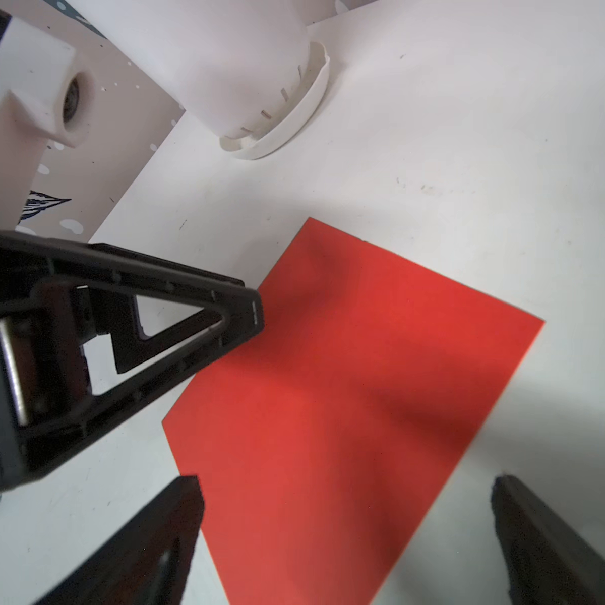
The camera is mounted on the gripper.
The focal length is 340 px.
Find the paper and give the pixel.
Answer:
(344, 377)
